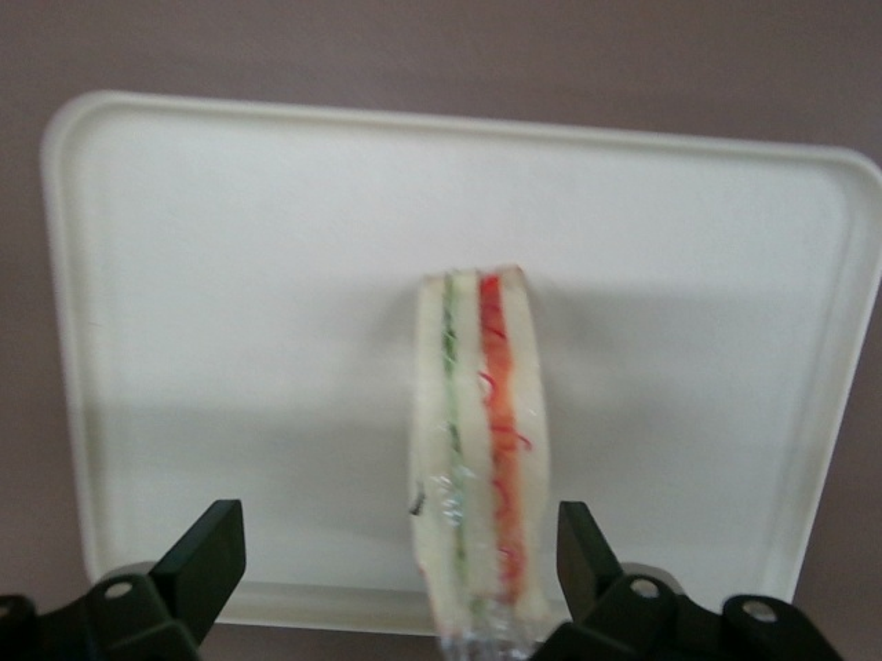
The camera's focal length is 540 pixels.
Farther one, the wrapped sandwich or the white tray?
white tray
